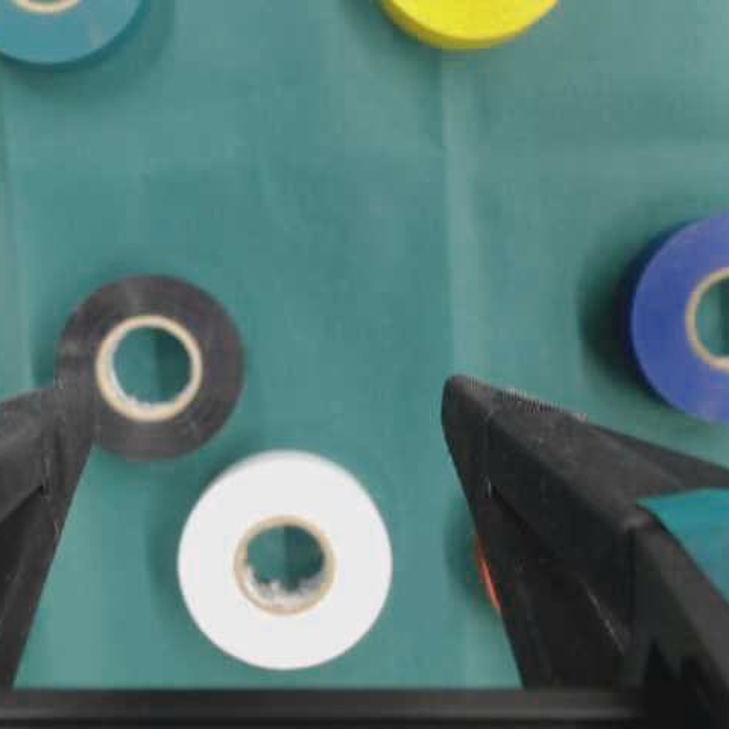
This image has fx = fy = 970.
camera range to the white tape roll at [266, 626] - 35.2 cm.
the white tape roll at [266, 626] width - 7.8 cm.
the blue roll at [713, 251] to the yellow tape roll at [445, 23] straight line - 12.3 cm.
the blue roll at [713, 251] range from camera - 34.1 cm.
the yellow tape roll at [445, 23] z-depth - 33.5 cm.
